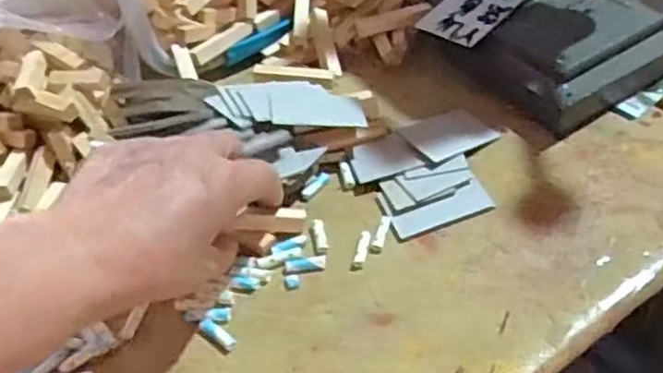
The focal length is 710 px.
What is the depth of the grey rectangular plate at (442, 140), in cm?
47.0
